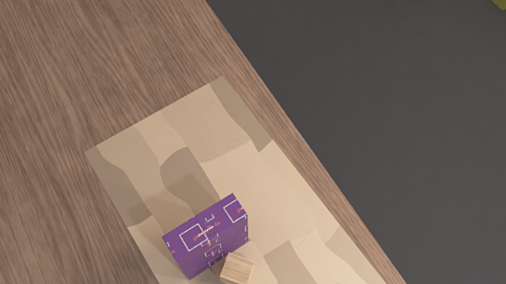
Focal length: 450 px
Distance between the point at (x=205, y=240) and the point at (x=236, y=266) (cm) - 11.4 cm
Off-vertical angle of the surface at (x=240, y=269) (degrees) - 90 degrees
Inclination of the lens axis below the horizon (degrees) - 64 degrees
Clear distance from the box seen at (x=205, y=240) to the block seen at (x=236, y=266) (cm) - 0.5 cm
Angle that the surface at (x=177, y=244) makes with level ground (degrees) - 0 degrees
